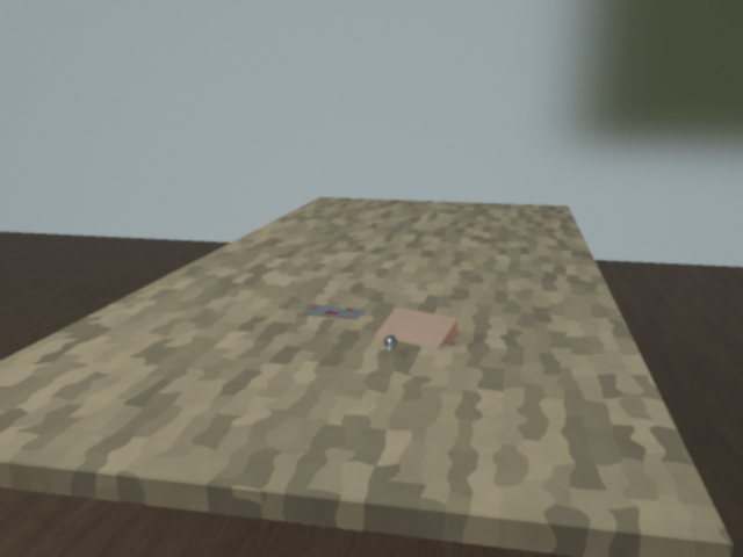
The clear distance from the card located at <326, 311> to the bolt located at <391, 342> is 12.9 centimeters.
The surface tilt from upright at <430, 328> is 64°.
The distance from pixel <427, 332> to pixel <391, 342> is 6.9 centimeters.
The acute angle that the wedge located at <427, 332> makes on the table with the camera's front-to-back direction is 57°.
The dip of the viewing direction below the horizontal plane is 14°.
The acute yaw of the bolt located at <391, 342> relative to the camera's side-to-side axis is 79°.
